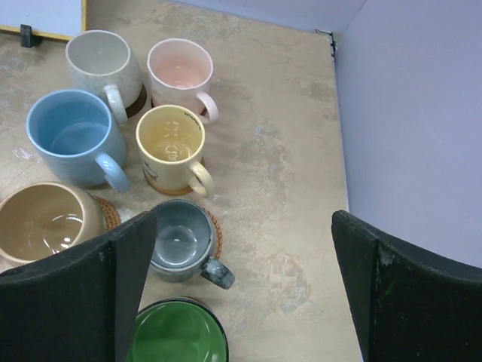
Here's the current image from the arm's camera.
Q: The camera is staying still. Which way should the blue cup at (74, 133) move so it's centred from side to side in the photo?
A: right
Q: If a person carried the blue cup at (74, 133) to the green cup at (178, 329), would they be moving it farther from the camera or closer to the camera?
A: closer
Q: Is the width of the blue cup at (74, 133) over 0.2 m? Write 1 for yes and 0 for no.
A: 0
